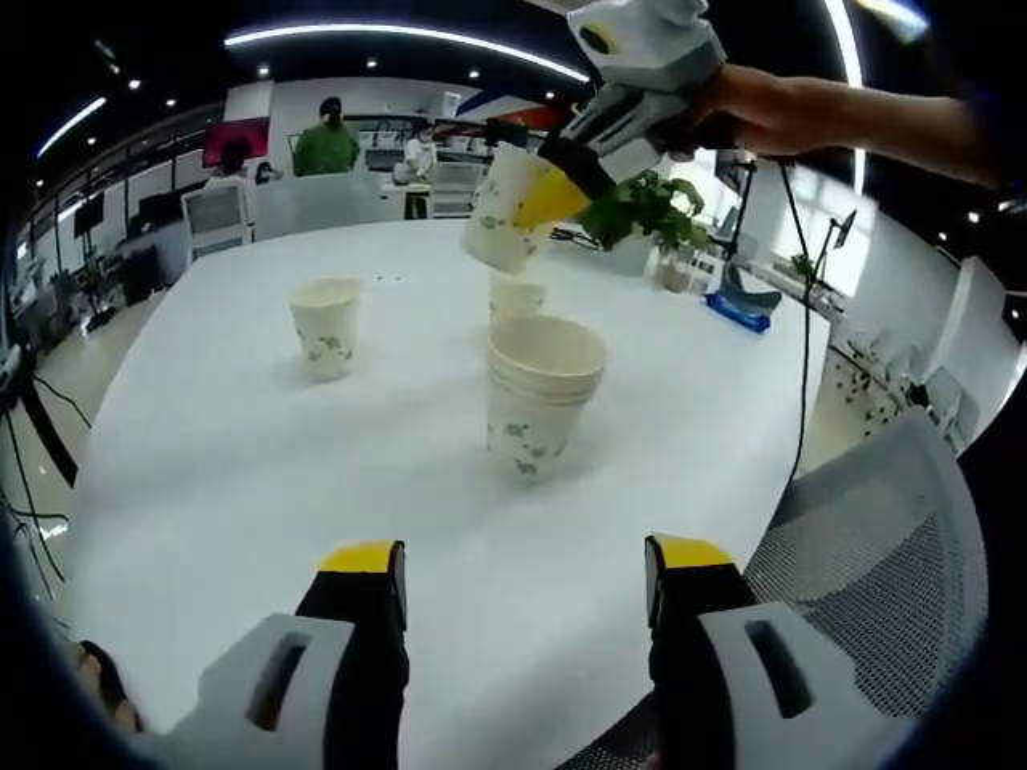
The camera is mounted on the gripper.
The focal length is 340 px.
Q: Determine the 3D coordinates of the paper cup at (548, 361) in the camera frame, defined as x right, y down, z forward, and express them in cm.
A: (1.8, -1.6, 23.6)
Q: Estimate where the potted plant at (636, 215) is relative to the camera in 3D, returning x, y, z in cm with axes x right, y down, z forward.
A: (27.3, -40.4, 70.6)
